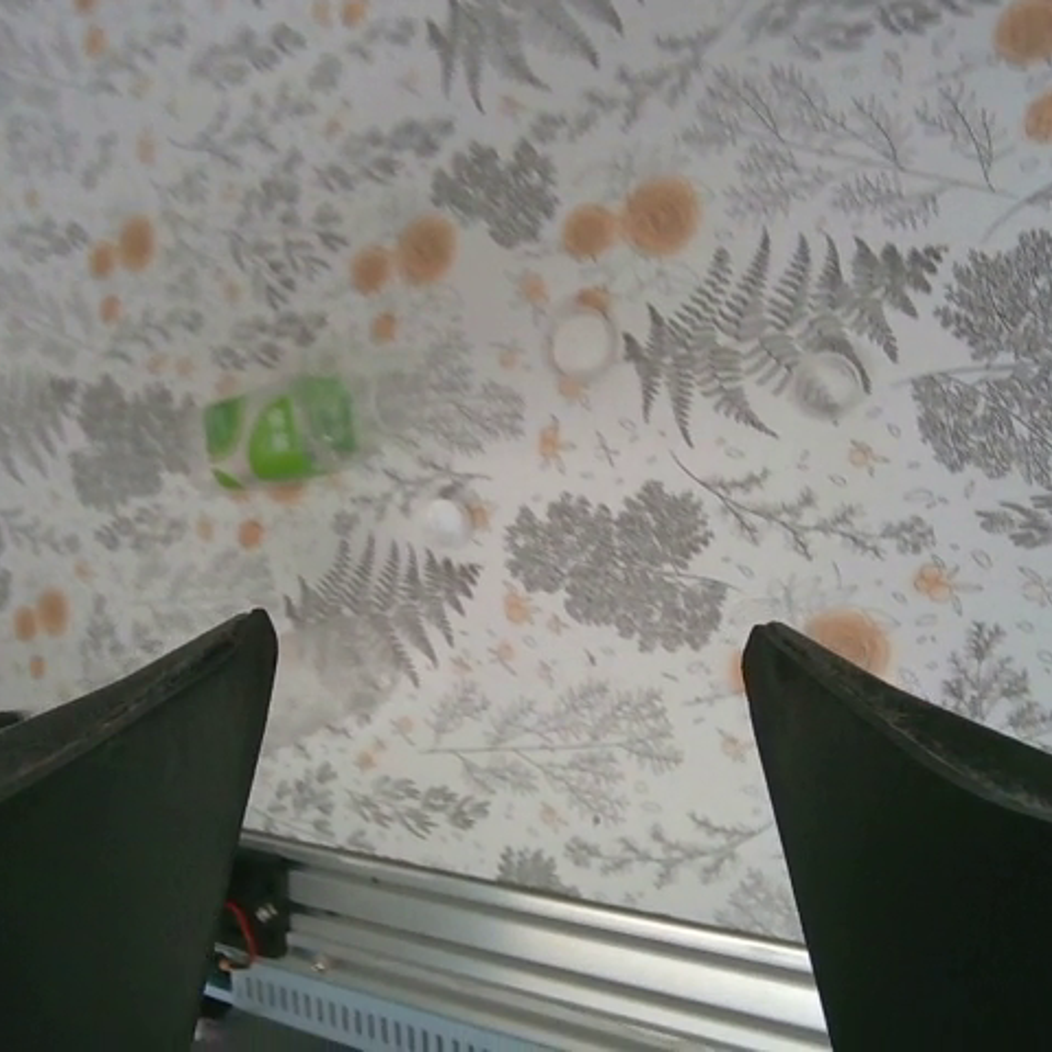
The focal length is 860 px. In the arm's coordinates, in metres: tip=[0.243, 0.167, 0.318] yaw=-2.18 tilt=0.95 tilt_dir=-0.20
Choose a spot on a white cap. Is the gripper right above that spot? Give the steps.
White cap: pixel (448, 516)
Where the gripper would land: (826, 547)
Error right in the picture ~ -0.216 m
Error up in the picture ~ 0.013 m
Picture right, in the arm's axes = (cos(yaw), sin(yaw)) = (cos(-2.18), sin(-2.18)) = (-0.572, -0.820)
Picture up, in the arm's axes = (-sin(yaw), cos(yaw)) = (0.820, -0.572)
Move = error right * picture right + error up * picture up = -0.216 * (-0.572, -0.820) + 0.013 * (0.820, -0.572) = (0.134, 0.170) m
Goal = tip + move = (0.243, 0.167) + (0.134, 0.170) = (0.377, 0.337) m
Length of the move = sqrt(0.134**2 + 0.170**2) = 0.216 m
Lined up (within 0.02 m)? 0.216 >= 0.02, so no
